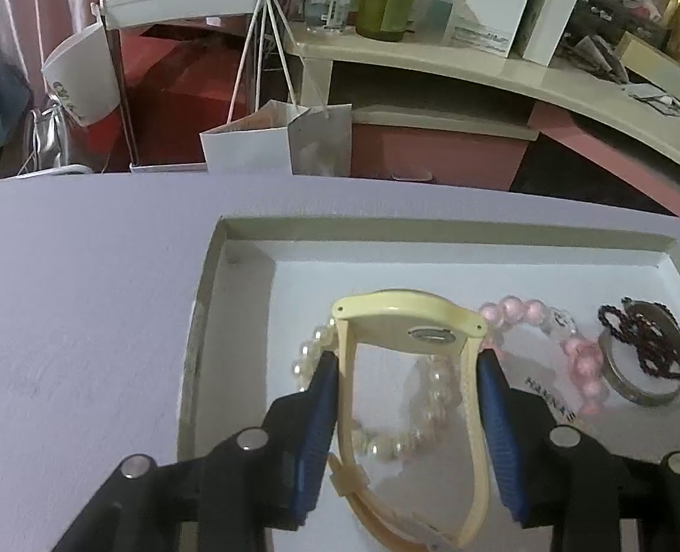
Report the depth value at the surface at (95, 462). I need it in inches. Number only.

5.3

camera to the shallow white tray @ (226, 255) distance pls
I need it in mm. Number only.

192

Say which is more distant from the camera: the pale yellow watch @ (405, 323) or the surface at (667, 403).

surface at (667, 403)

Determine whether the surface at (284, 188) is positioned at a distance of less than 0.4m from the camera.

Yes

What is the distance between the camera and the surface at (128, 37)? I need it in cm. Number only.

54.3

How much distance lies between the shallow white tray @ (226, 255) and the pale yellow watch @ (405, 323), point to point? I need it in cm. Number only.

10.6

